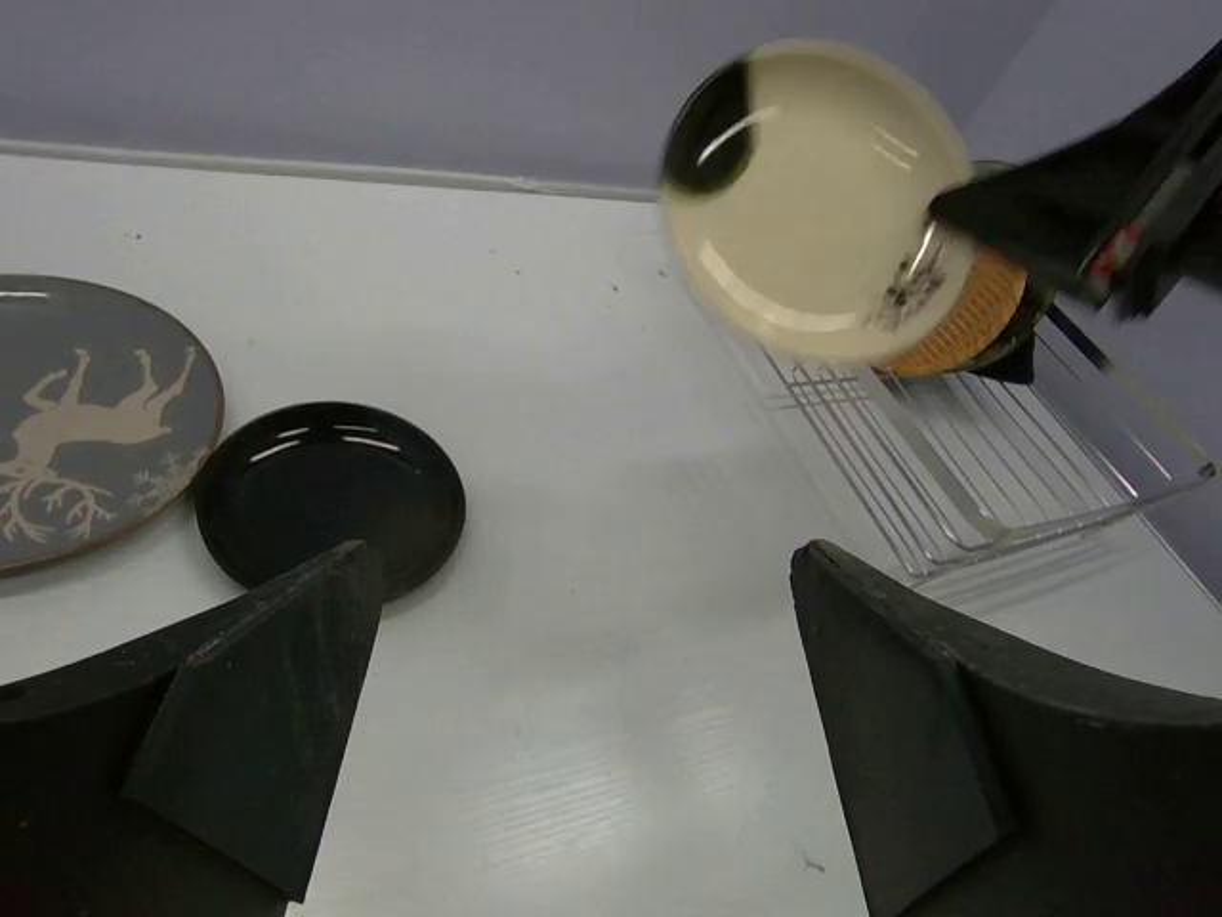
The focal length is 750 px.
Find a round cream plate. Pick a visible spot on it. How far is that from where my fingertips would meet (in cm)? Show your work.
Where the fingertips would meet: pixel (587, 551), depth ≈ 14.9 cm
Round cream plate: pixel (808, 161), depth ≈ 34.7 cm
Ahead = object depth − fingertip depth = 34.7 − 14.9 = 19.8 cm
Right of the fingertips ≈ 9.5 cm
Down from the fingertips ≈ -16.0 cm
Straight-line distance = √(ahead² + right² + down²) = √(19.8² + 9.5² + (-16.0)²) = 27.2 cm
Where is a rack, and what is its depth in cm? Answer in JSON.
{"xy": [982, 449], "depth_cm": 71.6}
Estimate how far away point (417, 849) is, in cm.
35.6
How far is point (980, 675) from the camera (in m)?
0.08
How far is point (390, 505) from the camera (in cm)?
46.2
